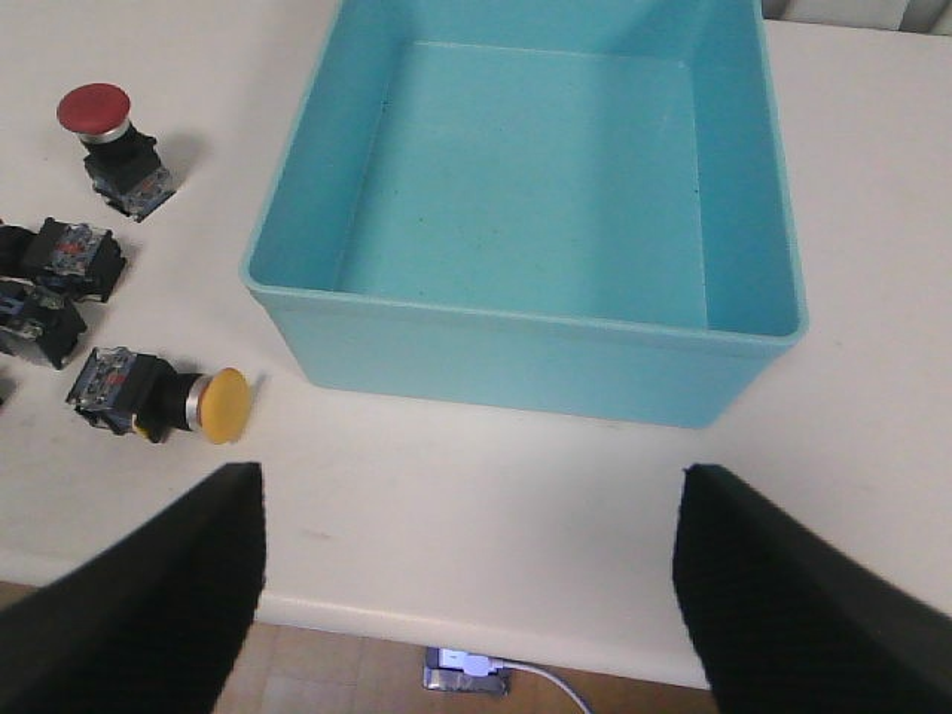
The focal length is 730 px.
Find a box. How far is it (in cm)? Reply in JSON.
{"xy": [527, 211], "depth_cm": 46.6}
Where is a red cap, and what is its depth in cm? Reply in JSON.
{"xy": [91, 110], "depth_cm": 40.9}
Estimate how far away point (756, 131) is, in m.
0.39
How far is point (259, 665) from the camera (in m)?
1.06
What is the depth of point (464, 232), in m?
0.46
